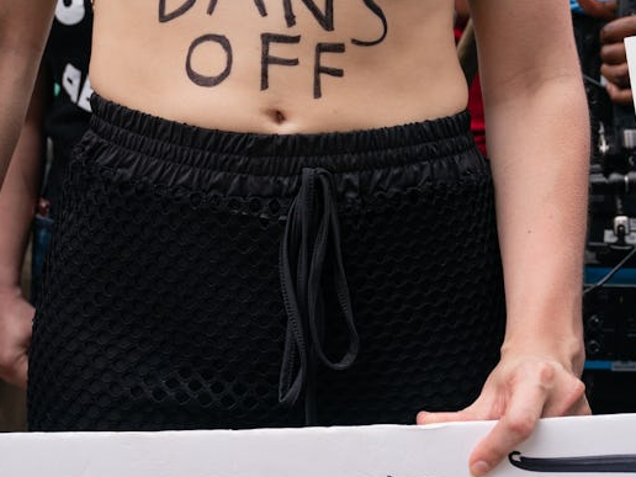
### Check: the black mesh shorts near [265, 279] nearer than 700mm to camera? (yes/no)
No

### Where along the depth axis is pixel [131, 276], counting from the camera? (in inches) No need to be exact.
62in

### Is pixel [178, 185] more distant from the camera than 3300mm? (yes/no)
No

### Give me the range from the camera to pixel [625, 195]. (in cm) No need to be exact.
216cm

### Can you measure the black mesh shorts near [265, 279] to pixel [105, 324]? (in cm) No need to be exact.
13cm

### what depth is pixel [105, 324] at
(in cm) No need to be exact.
158cm

